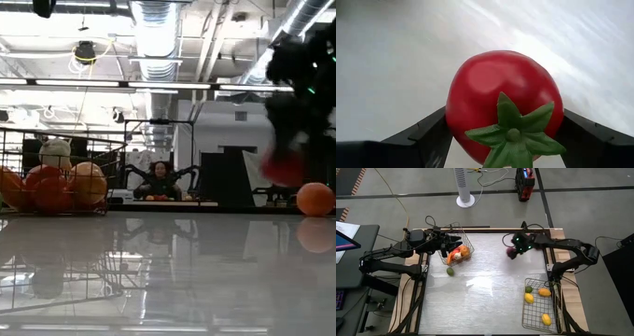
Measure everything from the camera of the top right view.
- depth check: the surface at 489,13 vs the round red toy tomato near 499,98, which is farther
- the surface at 489,13
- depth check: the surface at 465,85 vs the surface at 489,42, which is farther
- the surface at 489,42
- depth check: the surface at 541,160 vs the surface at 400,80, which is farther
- the surface at 400,80
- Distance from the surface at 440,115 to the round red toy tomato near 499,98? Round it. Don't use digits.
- four centimetres
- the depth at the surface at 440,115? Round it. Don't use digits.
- eight centimetres
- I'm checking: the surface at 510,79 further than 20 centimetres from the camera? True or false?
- false
